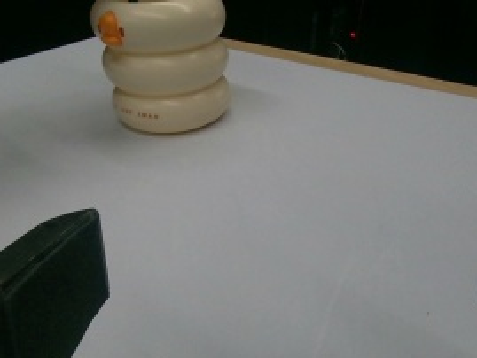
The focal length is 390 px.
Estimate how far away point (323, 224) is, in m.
0.23
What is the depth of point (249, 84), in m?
0.40
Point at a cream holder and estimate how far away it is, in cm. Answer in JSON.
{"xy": [164, 54], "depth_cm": 28.0}
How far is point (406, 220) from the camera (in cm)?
23.0
